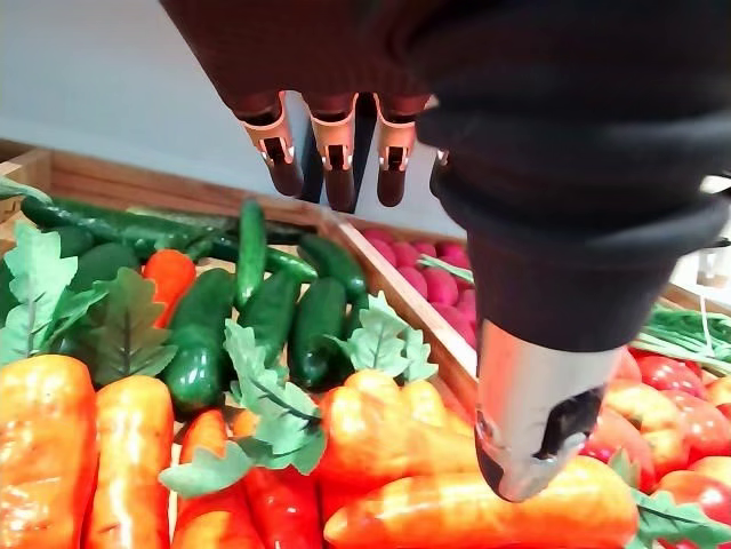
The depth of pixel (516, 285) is 2.8 in.
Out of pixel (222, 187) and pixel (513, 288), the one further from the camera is pixel (222, 187).
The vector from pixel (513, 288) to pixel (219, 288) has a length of 12.0 in.
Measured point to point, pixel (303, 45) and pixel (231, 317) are 11.1 in apart.
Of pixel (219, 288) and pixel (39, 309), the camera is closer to pixel (39, 309).
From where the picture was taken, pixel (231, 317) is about 12.5 in away.
